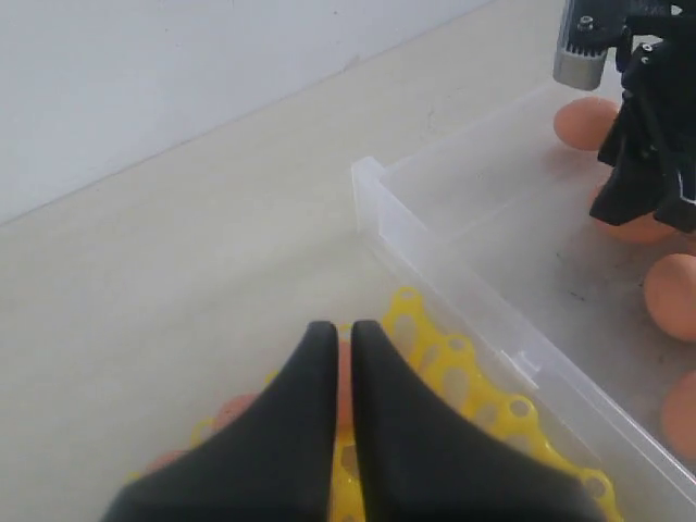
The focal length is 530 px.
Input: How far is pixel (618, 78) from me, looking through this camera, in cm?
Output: Roughly 44.5 cm.
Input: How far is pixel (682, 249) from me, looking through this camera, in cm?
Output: Roughly 38.6 cm.
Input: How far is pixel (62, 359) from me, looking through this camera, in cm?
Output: Roughly 39.6 cm.
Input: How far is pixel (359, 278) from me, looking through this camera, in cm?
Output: Roughly 40.4 cm.
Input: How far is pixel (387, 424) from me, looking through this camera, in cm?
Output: Roughly 7.4 cm.
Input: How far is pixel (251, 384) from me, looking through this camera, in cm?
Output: Roughly 36.1 cm.
